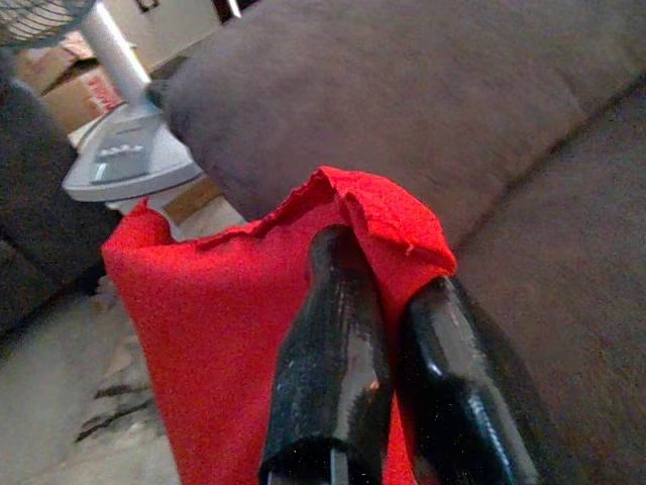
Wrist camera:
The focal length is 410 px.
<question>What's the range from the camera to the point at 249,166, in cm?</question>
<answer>26.1 cm</answer>
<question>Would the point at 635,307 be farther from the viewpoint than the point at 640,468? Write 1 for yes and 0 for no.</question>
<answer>1</answer>
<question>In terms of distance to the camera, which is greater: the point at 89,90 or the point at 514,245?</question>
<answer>the point at 89,90</answer>
